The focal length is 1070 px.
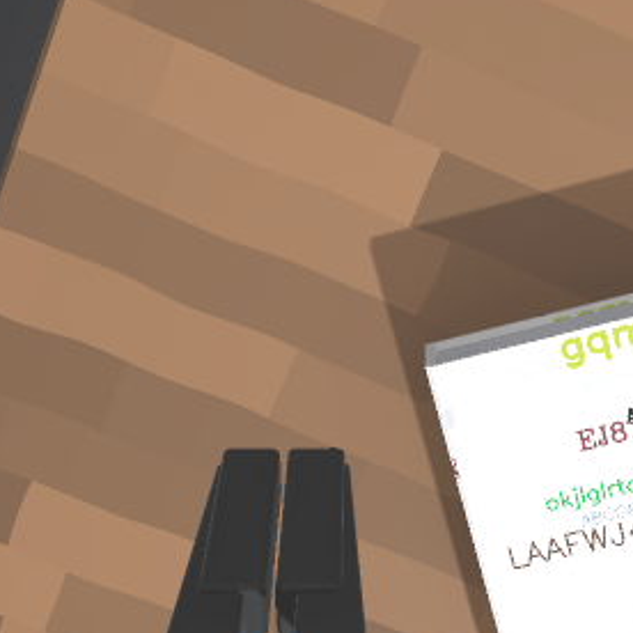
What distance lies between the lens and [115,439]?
0.267 metres

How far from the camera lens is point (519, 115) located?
0.238 meters

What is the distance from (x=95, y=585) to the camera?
278mm

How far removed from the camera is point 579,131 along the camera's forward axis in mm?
237

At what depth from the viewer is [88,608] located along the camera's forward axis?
11.02 inches
